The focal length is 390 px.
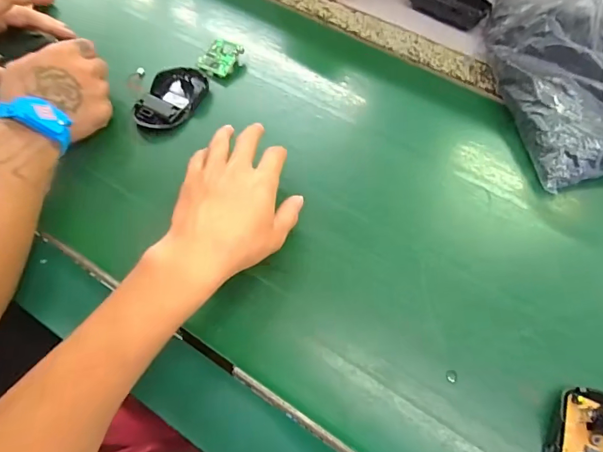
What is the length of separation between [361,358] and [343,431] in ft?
0.178

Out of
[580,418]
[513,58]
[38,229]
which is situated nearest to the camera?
[580,418]

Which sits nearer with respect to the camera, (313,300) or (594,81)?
(313,300)

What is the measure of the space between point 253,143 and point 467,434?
290 millimetres

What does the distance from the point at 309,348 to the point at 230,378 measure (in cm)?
6.6

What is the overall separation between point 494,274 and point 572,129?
6.96 inches

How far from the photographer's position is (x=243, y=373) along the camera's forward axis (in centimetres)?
31.6

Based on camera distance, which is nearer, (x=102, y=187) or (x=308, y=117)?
(x=102, y=187)

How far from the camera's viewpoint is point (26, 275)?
343mm

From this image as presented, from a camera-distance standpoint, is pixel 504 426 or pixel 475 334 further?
pixel 475 334

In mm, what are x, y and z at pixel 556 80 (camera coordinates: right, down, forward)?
(266, -152, 382)

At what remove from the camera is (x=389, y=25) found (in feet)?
1.650

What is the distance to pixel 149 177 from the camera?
1.349 feet

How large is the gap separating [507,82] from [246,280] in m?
0.362

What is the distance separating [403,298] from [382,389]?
7.6cm

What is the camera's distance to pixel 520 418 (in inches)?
11.47

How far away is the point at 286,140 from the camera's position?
41.9cm

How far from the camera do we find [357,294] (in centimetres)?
33.9

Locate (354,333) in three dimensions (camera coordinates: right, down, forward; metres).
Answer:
(0.045, 0.090, 0.324)

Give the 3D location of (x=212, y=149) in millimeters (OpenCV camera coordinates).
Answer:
(-75, -65, 327)

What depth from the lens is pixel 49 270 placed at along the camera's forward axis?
352mm

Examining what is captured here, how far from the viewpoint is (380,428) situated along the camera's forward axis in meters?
0.293

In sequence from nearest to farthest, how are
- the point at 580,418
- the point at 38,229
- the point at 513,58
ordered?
the point at 580,418 → the point at 38,229 → the point at 513,58
